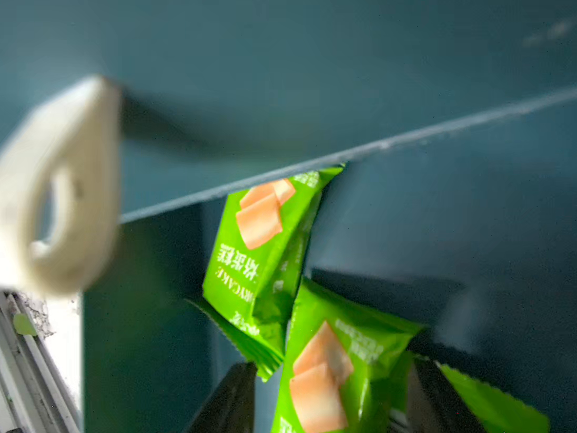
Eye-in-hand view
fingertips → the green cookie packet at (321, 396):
5 millimeters.
